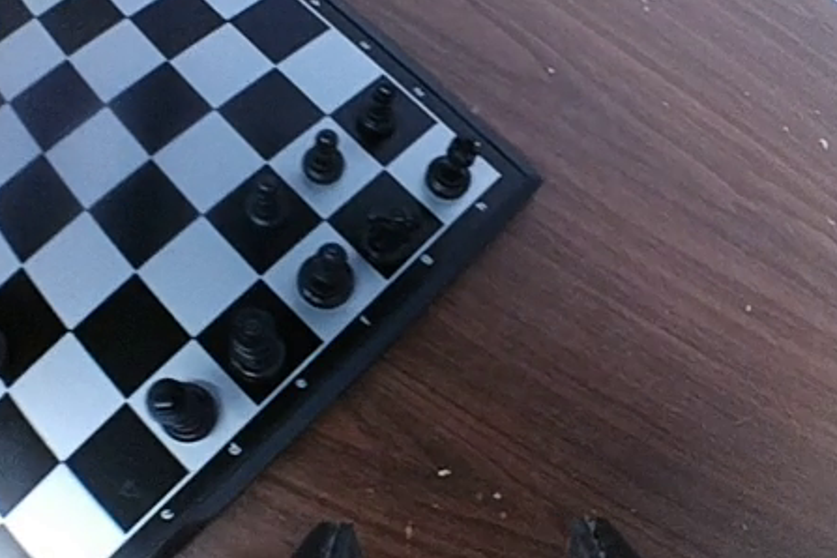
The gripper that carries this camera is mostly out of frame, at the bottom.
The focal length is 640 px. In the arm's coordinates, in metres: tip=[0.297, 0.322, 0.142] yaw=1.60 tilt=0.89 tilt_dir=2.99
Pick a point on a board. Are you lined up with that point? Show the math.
Board: at (51, 193)
Spot straight below the gripper: (385, 528)
Gap right in the picture ≈ -0.131 m
Gap up in the picture ≈ 0.106 m
Picture right, in the arm's axes = (cos(yaw), sin(yaw)) = (cos(1.60), sin(1.60)) = (-0.029, 1.000)
Picture up, in the arm's axes = (-sin(yaw), cos(yaw)) = (-1.000, -0.029)
Move = gap right * picture right + gap up * picture up = -0.131 * (-0.029, 1.000) + 0.106 * (-1.000, -0.029) = (-0.102, -0.134) m
Goal = tip + move = (0.297, 0.322) + (-0.102, -0.134) = (0.195, 0.188) m
Distance to move = sqrt((-0.102)^2 + (-0.134)^2) = 0.168 m
Lined up (within 0.02 m)? 0.168 >= 0.02, so no
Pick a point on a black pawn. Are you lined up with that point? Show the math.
Black pawn: at (184, 409)
Spot straight below the gripper: (385, 528)
Gap right in the picture ≈ -0.065 m
Gap up in the picture ≈ 0.033 m
Picture right, in the arm's axes = (cos(yaw), sin(yaw)) = (cos(1.60), sin(1.60)) = (-0.029, 1.000)
Picture up, in the arm's axes = (-sin(yaw), cos(yaw)) = (-1.000, -0.029)
Move = gap right * picture right + gap up * picture up = -0.065 * (-0.029, 1.000) + 0.033 * (-1.000, -0.029) = (-0.031, -0.066) m
Goal = tip + move = (0.297, 0.322) + (-0.031, -0.066) = (0.266, 0.256) m
Distance to move = sqrt((-0.031)^2 + (-0.066)^2) = 0.073 m
Lined up (within 0.02 m)? 0.073 >= 0.02, so no
